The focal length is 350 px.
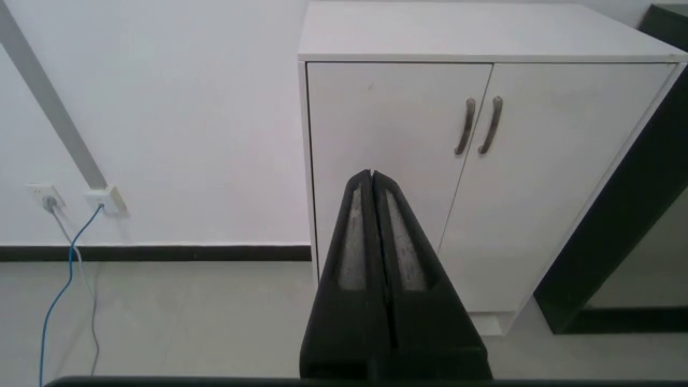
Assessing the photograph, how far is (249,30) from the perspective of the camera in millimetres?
731

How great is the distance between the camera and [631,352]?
3.382ft

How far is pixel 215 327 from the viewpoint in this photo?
41.14 inches

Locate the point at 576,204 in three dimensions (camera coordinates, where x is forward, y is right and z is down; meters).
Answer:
(0.680, 0.451, 0.012)

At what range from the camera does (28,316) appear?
105.7cm

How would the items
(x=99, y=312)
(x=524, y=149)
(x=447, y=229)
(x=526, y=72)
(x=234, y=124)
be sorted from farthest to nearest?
(x=99, y=312), (x=234, y=124), (x=447, y=229), (x=524, y=149), (x=526, y=72)

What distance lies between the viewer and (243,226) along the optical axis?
3.644 feet

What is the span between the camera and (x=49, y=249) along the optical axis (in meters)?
1.158

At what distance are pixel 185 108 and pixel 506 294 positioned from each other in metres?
0.911

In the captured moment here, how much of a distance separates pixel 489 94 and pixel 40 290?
1388mm

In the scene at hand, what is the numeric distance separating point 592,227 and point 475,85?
598mm

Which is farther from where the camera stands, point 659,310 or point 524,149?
point 659,310

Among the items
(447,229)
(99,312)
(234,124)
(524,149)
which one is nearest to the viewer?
(524,149)

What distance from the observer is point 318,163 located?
1.913 ft

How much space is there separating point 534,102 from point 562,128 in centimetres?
7.7

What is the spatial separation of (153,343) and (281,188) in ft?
1.883

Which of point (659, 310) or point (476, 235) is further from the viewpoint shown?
point (659, 310)

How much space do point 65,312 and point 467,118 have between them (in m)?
1.249

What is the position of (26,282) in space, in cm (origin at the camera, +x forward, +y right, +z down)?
(113.5, -101.8, 27.0)

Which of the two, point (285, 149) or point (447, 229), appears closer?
point (447, 229)

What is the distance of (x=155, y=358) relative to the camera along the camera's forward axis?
38.58 inches

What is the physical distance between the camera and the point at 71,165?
938 mm

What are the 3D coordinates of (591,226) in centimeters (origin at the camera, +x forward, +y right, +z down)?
(86.0, 60.8, 6.8)
